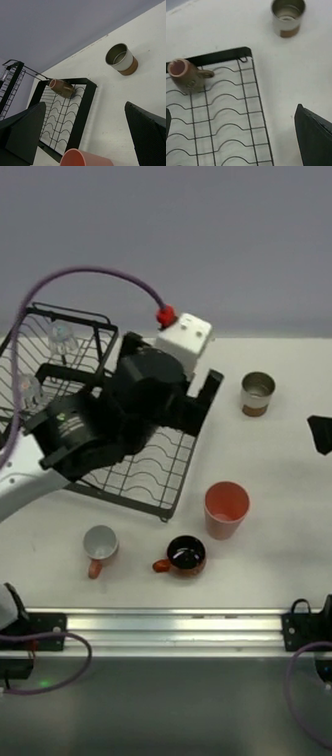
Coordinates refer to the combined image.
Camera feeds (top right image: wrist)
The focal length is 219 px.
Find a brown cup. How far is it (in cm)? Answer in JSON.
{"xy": [185, 74], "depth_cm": 44.3}
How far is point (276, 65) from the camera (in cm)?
53.7
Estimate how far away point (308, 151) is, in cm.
12.0
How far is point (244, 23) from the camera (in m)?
0.583
